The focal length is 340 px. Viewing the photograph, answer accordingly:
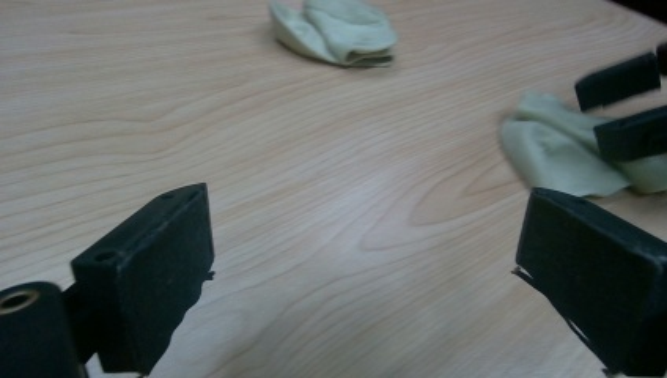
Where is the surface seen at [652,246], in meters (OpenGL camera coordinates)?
(0.059, -0.011, -0.062)

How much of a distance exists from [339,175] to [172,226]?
0.11 meters

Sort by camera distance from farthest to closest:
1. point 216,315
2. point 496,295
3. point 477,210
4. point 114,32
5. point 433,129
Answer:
point 114,32 → point 433,129 → point 477,210 → point 496,295 → point 216,315

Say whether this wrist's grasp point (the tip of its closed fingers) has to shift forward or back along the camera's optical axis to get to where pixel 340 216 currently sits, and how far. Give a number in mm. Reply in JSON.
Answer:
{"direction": "forward", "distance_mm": 42}

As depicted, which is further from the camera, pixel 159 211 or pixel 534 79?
pixel 534 79

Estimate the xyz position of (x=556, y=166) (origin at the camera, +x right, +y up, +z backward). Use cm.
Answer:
(12.9, 1.3, -19.4)

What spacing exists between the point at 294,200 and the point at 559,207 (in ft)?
0.34

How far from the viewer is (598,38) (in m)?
0.36

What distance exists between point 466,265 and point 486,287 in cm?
1.2

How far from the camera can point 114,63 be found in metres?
0.21

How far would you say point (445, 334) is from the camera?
12.5 centimetres

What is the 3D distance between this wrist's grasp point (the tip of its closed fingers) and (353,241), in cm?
3.8

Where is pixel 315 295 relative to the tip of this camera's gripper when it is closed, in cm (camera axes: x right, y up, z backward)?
(-1.7, -3.4, -1.6)

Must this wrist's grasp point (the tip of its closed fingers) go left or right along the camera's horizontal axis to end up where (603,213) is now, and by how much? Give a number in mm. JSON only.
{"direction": "right", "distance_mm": 50}

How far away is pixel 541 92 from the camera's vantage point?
0.864ft

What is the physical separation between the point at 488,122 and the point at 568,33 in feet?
0.76

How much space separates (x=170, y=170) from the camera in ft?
0.52

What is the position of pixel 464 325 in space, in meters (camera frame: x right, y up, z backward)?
(0.050, -0.052, -0.128)

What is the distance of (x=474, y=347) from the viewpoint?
0.404ft

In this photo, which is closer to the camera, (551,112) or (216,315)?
(216,315)

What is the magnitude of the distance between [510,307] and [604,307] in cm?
7.5

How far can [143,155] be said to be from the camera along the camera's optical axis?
0.16 metres

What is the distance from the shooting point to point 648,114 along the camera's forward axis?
16.4 cm

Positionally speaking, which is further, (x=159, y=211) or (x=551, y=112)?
(x=551, y=112)

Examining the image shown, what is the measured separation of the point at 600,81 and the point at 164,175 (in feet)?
0.84

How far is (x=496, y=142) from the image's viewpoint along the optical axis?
0.21 m

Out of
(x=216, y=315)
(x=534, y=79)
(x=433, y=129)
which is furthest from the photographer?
(x=534, y=79)
